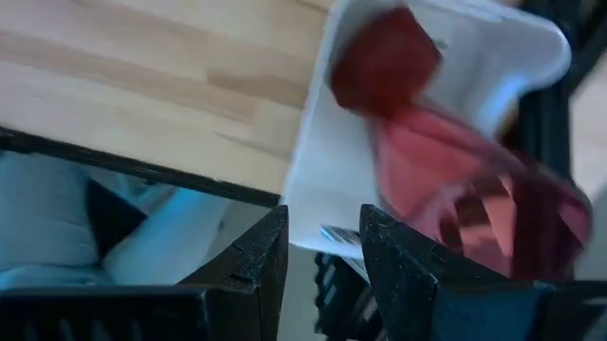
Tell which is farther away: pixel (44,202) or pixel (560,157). Pixel (44,202)
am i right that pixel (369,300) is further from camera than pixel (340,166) Yes
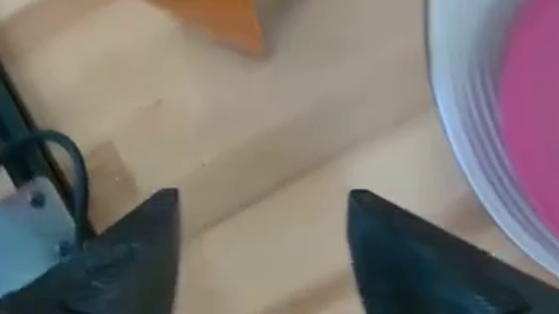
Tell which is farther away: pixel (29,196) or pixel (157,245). Pixel (29,196)
